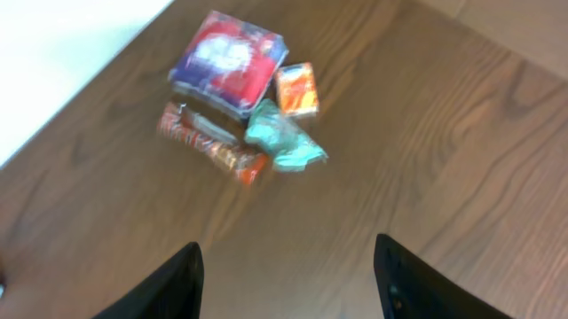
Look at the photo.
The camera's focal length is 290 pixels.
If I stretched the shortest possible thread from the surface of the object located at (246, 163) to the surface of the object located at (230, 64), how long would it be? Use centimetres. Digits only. 2.4
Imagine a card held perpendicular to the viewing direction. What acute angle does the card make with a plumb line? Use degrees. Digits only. 74
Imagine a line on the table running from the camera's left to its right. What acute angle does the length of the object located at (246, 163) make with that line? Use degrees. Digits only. 29
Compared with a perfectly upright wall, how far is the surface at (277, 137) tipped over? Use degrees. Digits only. 80
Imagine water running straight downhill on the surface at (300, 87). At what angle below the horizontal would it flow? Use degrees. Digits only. 7
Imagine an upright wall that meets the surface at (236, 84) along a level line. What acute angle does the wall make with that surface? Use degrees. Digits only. 83
